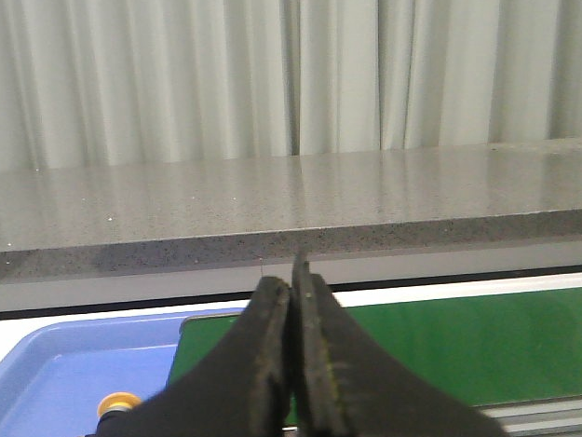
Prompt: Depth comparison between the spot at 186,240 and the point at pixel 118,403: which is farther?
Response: spot at 186,240

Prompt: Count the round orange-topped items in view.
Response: One

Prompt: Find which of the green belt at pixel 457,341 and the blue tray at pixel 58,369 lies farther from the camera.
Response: blue tray

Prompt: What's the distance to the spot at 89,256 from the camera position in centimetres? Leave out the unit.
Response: 59.2

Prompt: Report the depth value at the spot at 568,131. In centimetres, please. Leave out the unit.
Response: 120.6

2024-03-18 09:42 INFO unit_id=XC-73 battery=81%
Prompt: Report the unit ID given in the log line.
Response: XC-73

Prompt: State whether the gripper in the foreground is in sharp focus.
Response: No, it is blurry

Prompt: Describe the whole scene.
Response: A dark, blurry gripper points into view over a flat dark green surface, with a blue tray to its left holding a small round item with an orange top. Behind them are a white surface and a speckled stone ledge. Pale, pleated curtains hang across the background.

